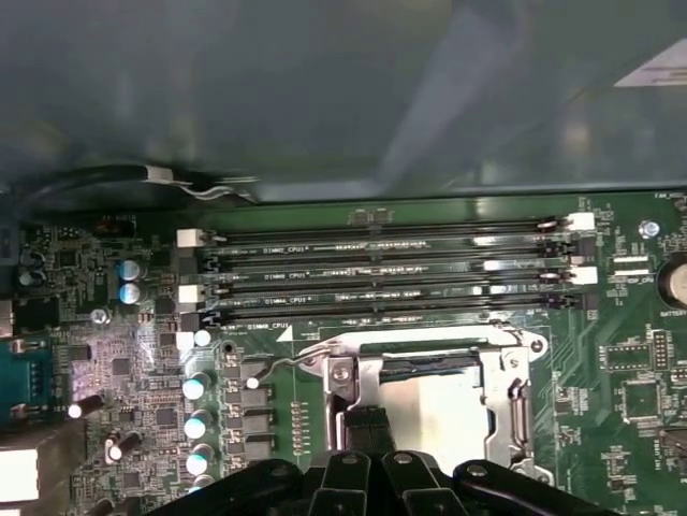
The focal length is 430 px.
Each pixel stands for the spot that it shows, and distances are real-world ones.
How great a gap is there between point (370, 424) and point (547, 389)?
3.24 inches

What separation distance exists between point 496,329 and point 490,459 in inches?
2.05

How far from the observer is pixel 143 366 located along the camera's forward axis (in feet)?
0.554

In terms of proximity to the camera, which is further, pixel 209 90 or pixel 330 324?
pixel 330 324

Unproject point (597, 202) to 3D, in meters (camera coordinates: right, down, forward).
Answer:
(0.109, -0.025, 0.179)

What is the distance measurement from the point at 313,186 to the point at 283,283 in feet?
0.132

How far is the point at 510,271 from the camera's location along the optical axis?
0.572 ft

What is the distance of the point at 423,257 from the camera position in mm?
174

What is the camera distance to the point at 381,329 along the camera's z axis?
172 mm

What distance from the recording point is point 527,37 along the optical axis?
6.1cm

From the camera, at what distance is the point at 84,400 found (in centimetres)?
16.0

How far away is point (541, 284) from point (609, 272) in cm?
3.2

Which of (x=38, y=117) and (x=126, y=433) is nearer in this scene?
(x=38, y=117)

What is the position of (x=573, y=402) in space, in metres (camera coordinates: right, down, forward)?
(0.097, 0.059, 0.177)

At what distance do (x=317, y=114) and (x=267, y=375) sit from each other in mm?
112

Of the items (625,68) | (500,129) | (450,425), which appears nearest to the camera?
(625,68)

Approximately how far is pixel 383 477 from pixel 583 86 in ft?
0.317

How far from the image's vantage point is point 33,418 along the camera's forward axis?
0.162 m

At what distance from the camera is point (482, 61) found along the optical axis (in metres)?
0.069

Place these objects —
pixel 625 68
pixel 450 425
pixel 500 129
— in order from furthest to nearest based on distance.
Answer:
pixel 450 425 > pixel 500 129 > pixel 625 68

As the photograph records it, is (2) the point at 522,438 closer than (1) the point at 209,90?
No

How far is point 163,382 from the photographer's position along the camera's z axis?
0.169m

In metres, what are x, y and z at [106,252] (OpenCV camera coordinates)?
(-0.094, -0.004, 0.169)
